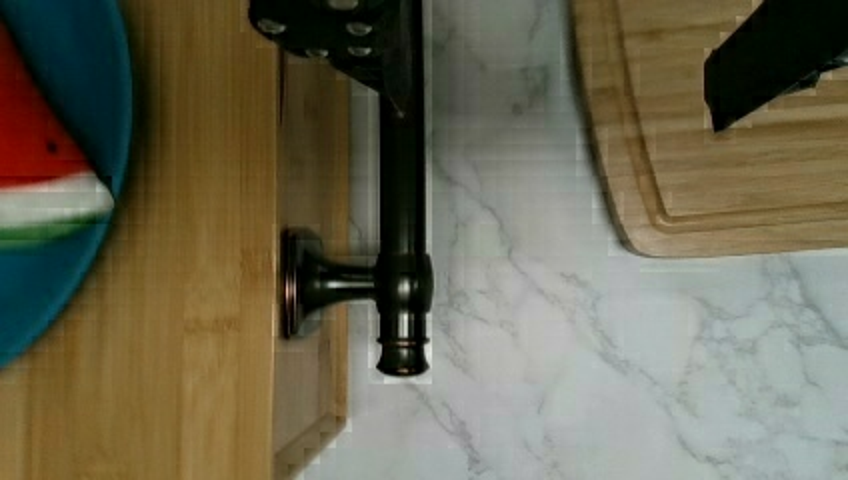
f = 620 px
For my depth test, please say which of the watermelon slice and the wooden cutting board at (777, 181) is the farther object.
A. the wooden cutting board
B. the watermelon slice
A. the wooden cutting board
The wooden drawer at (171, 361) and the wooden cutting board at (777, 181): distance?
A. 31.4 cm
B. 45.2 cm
A. 31.4 cm
